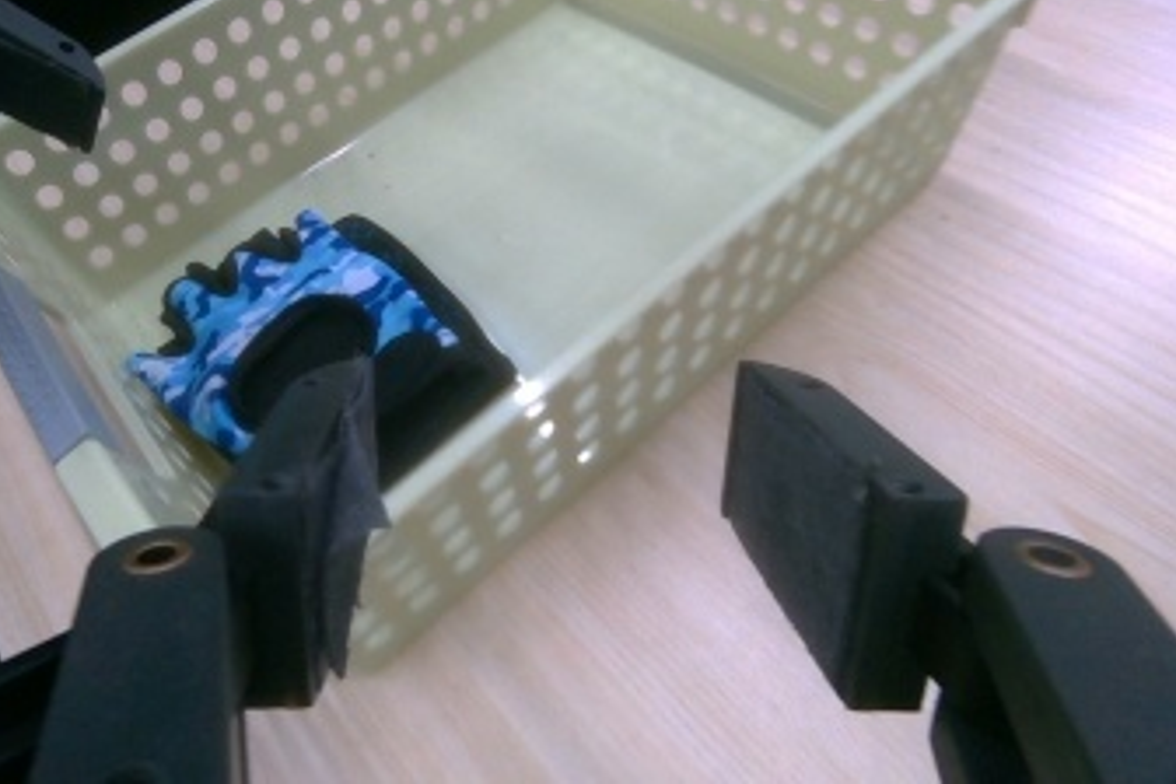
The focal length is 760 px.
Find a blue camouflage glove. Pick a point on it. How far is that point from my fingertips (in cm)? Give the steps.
Where the fingertips would meet: pixel (541, 408), depth ≈ 11.2 cm
Blue camouflage glove: pixel (309, 302), depth ≈ 25.6 cm
Forward = object depth - fingertip depth = 25.6 - 11.2 = 14.4 cm
Right of the fingertips ≈ -6.6 cm
Down from the fingertips ≈ -2.7 cm
Total distance = √(forward² + right² + down²) = √(14.4² + (-6.6)² + (-2.7)²) = 16.1 cm
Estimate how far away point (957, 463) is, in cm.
21.8
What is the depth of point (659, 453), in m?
0.236
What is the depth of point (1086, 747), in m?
0.049
